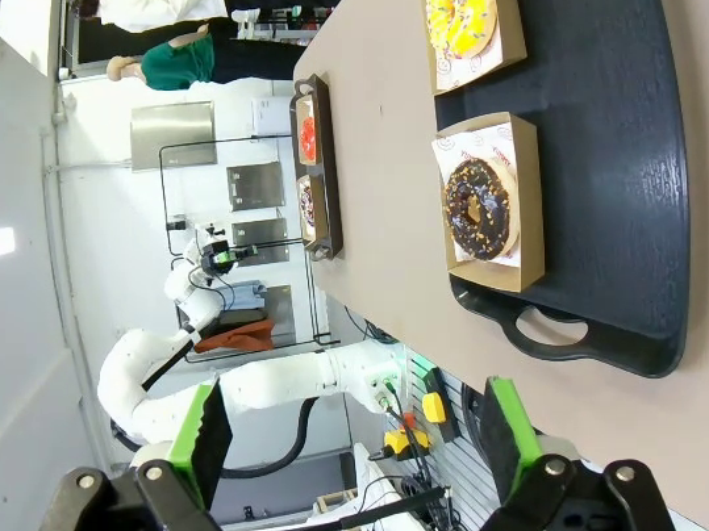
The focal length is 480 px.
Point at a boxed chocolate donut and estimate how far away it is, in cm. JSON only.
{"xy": [487, 155], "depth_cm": 38.1}
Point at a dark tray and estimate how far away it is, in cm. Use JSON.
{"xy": [595, 84], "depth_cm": 29.0}
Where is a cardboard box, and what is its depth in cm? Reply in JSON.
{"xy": [507, 47], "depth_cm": 34.2}
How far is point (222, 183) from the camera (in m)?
4.21
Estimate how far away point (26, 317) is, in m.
2.99
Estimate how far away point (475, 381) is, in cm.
51.1
